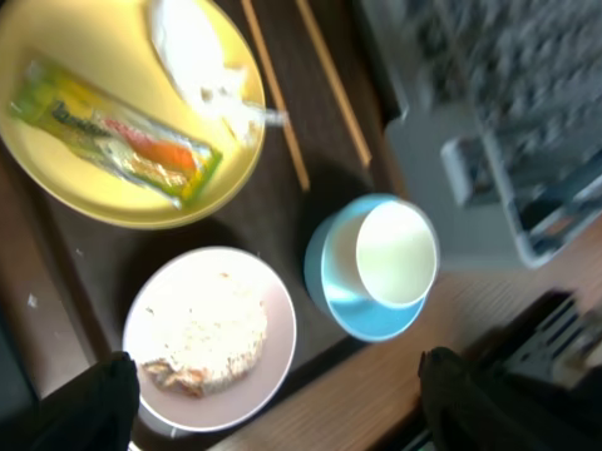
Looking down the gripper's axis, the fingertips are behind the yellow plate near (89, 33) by 10 inches.
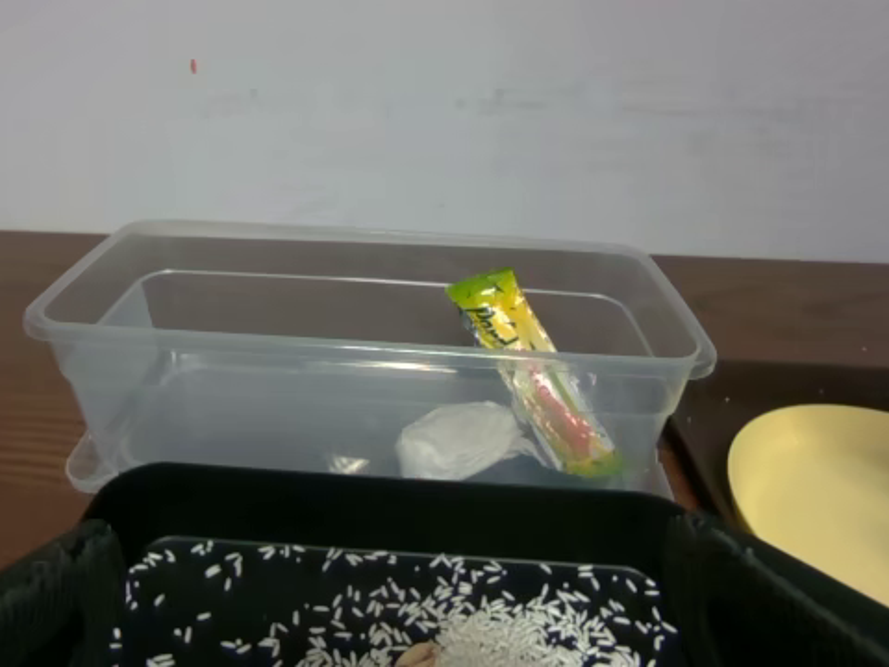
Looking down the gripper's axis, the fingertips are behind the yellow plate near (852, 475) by 8 inches.
